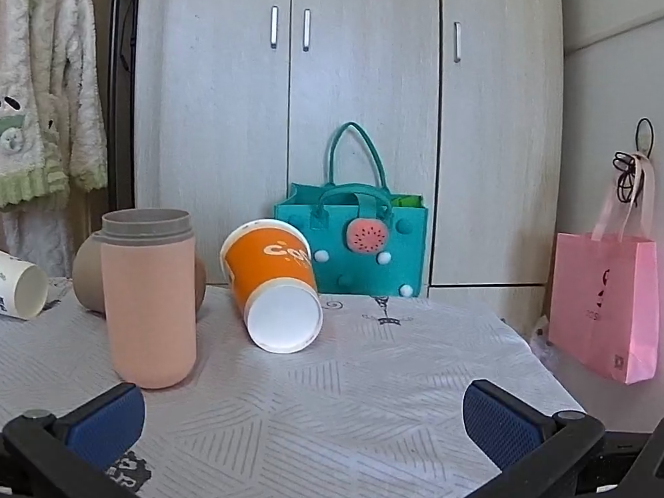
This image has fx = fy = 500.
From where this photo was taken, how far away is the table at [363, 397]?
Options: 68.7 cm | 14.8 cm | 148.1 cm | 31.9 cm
31.9 cm

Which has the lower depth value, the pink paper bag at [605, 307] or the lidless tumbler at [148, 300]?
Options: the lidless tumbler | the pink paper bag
the lidless tumbler

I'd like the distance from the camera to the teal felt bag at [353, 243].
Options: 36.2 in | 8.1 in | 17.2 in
36.2 in

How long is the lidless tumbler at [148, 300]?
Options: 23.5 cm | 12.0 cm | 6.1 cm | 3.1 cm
12.0 cm

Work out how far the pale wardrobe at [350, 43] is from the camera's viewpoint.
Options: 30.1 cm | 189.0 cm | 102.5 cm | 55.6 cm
102.5 cm

